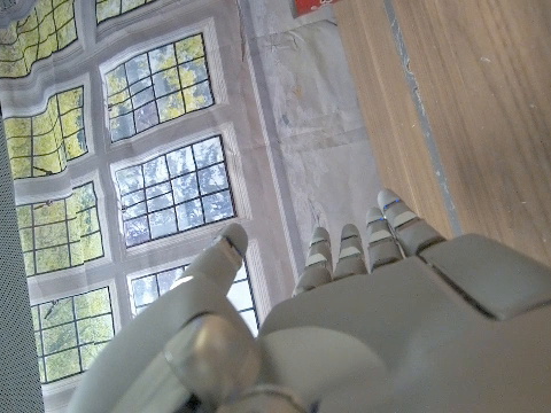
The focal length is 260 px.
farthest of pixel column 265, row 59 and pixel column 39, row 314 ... Pixel column 39, row 314
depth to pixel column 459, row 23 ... 15.9 cm
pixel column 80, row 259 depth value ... 69.7 cm
